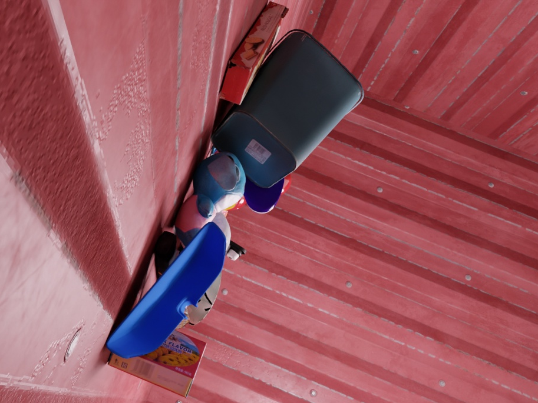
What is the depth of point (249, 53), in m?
0.94
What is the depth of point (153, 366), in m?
0.93
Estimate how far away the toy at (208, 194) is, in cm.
100.4
